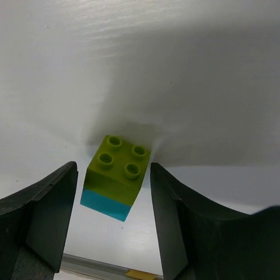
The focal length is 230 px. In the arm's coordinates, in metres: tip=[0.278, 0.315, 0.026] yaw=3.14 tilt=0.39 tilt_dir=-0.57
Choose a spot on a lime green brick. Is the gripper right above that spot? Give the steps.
Lime green brick: pixel (116, 163)
Spot straight below the gripper: (112, 167)
Error right in the picture ≈ 0.006 m
Error up in the picture ≈ 0.013 m
Picture right, in the arm's axes = (cos(yaw), sin(yaw)) = (cos(3.14), sin(3.14)) = (-1.000, 0.002)
Picture up, in the arm's axes = (-sin(yaw), cos(yaw)) = (-0.002, -1.000)
Move = error right × picture right + error up × picture up = 0.006 × (-1.000, 0.002) + 0.013 × (-0.002, -1.000) = (-0.006, -0.013) m
Target = tip + move = (0.278, 0.315) + (-0.006, -0.013) = (0.272, 0.302) m
Length of the move = √((-0.006)² + (-0.013)²) = 0.014 m
Lined up (within 0.02 m)? 0.014 < 0.02, so yes
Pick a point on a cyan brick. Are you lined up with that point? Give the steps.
Cyan brick: pixel (104, 203)
Spot straight below the gripper: (112, 167)
Error right in the picture ≈ 0.002 m
Error up in the picture ≈ -0.012 m
Picture right, in the arm's axes = (cos(yaw), sin(yaw)) = (cos(3.14), sin(3.14)) = (-1.000, 0.002)
Picture up, in the arm's axes = (-sin(yaw), cos(yaw)) = (-0.002, -1.000)
Move = error right × picture right + error up × picture up = 0.002 × (-1.000, 0.002) + (-0.012) × (-0.002, -1.000) = (-0.002, 0.012) m
Target = tip + move = (0.278, 0.315) + (-0.002, 0.012) = (0.276, 0.327) m
Length of the move = √((-0.002)² + 0.012²) = 0.012 m
Lined up (within 0.02 m)? 0.012 < 0.02, so yes
